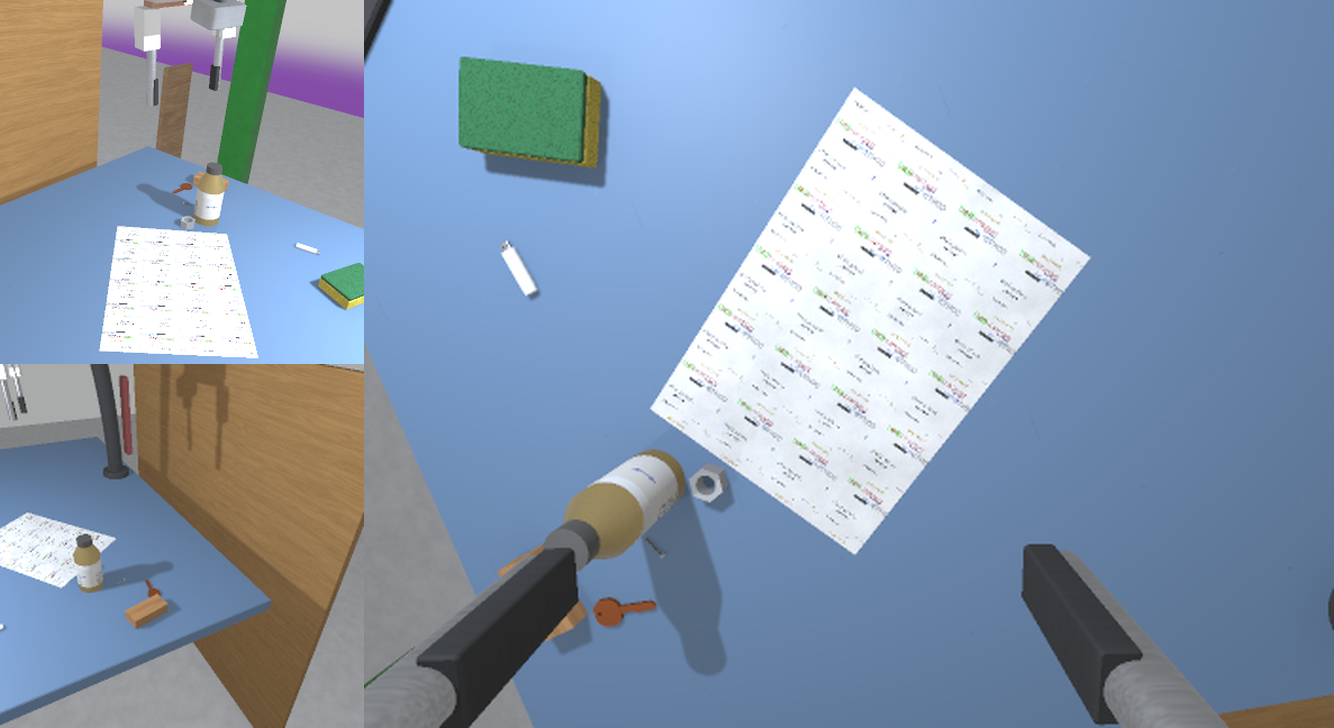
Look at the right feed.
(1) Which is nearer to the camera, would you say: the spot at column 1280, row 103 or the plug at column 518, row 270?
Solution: The spot at column 1280, row 103
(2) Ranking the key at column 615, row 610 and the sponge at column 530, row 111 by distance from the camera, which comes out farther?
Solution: The key
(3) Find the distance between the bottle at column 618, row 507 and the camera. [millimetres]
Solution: 354mm
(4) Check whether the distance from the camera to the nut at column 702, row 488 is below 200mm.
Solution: No
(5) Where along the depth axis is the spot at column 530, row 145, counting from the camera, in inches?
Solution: 15.1in
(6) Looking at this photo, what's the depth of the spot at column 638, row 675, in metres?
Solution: 0.479m
